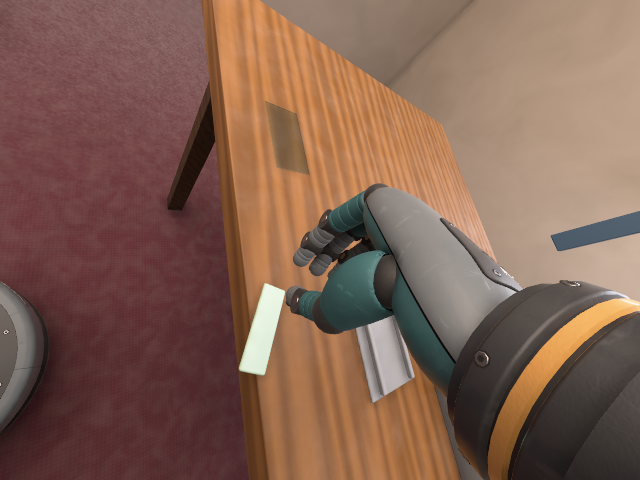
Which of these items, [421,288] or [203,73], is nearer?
[421,288]

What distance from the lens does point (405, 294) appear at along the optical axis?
0.084m

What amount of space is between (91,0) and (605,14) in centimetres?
262.0

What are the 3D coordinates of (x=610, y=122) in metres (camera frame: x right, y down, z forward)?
(1.609, -0.651, 1.384)

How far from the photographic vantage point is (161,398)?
0.775 meters

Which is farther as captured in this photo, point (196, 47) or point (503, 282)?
point (196, 47)

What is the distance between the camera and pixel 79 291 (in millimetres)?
744

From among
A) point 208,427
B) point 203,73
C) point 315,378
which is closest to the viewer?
point 315,378

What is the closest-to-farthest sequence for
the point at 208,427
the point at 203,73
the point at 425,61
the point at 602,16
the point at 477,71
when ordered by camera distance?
the point at 208,427 < the point at 203,73 < the point at 602,16 < the point at 477,71 < the point at 425,61

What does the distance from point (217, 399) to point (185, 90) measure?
53.18 inches

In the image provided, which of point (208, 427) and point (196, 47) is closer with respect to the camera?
point (208, 427)

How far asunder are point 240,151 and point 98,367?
81.3 centimetres

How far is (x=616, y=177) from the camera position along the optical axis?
1.363 m

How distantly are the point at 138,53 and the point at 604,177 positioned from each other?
8.100 feet

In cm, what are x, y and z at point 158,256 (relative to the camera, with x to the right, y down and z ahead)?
(-58.2, 5.9, 90.0)

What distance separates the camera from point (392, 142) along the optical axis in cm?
63.0

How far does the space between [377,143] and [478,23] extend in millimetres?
2227

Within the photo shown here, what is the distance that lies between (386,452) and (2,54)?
1.517m

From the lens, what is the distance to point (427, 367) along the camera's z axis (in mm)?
76

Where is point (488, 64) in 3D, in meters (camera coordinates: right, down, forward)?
(1.246, -1.298, 1.848)

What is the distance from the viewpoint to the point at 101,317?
754mm

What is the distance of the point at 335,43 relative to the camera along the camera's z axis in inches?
80.19

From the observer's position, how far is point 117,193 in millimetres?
889
